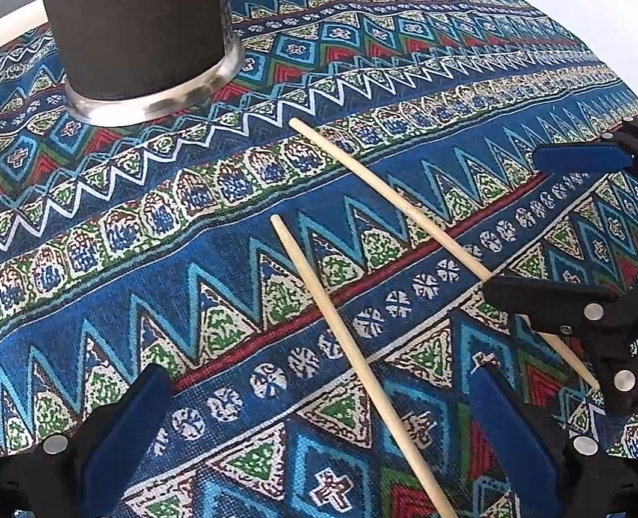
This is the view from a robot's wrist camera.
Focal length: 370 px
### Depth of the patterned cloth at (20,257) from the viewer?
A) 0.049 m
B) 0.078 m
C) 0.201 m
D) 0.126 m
D)

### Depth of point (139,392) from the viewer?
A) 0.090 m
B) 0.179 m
A)

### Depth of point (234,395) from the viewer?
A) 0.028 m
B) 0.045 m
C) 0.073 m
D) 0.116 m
D)

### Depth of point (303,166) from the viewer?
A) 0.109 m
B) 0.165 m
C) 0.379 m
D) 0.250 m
B)

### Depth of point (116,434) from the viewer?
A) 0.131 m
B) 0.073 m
B)

